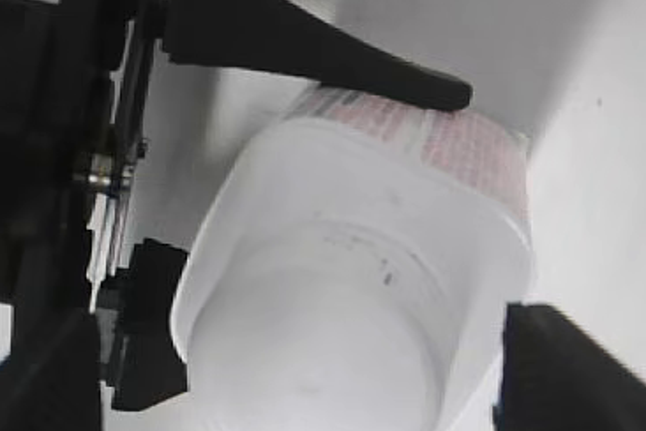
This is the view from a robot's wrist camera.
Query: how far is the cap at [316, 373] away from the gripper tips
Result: about 3mm
